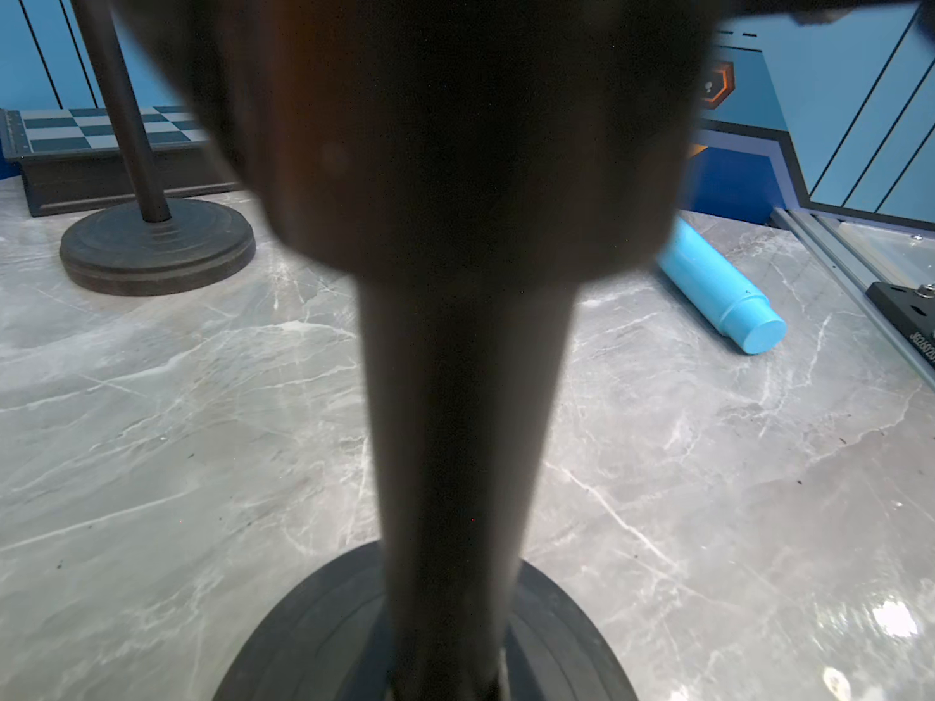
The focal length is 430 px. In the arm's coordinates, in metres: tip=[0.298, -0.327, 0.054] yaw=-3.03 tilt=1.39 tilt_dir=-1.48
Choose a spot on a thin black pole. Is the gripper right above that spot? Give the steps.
Thin black pole: pixel (96, 25)
Spot straight below the gripper: (430, 691)
Error right in the picture ~ -0.189 m
Error up in the picture ~ 0.236 m
Picture right, in the arm's axes = (cos(yaw), sin(yaw)) = (cos(-3.03), sin(-3.03)) = (-0.994, -0.111)
Picture up, in the arm's axes = (-sin(yaw), cos(yaw)) = (0.111, -0.994)
Move = error right * picture right + error up * picture up = -0.189 * (-0.994, -0.111) + 0.236 * (0.111, -0.994) = (0.214, -0.214) m
New position = tip + move = (0.298, -0.327) + (0.214, -0.214) = (0.512, -0.541) m
Length of the move = sqrt(0.214**2 + (-0.214)**2) = 0.303 m
Lined up (within 0.02 m)? 0.303 >= 0.02, so no
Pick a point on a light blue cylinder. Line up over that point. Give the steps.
Light blue cylinder: pixel (712, 283)
Spot straight below the gripper: (430, 691)
Error right in the picture ~ 0.183 m
Error up in the picture ~ 0.216 m
Picture right, in the arm's axes = (cos(yaw), sin(yaw)) = (cos(-3.03), sin(-3.03)) = (-0.994, -0.111)
Picture up, in the arm's axes = (-sin(yaw), cos(yaw)) = (0.111, -0.994)
Move = error right * picture right + error up * picture up = 0.183 * (-0.994, -0.111) + 0.216 * (0.111, -0.994) = (-0.158, -0.235) m
New position = tip + move = (0.298, -0.327) + (-0.158, -0.235) = (0.140, -0.562) m
Length of the move = sqrt((-0.158)**2 + (-0.235)**2) = 0.283 m
Lined up already (within 0.02 m)? 0.283 >= 0.02, so no
